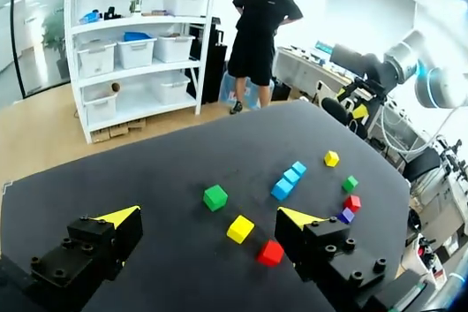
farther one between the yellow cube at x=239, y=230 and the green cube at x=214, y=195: the green cube
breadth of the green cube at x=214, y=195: 38 millimetres
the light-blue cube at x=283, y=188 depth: 332 millimetres
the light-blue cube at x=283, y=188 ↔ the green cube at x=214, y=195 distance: 137 millimetres
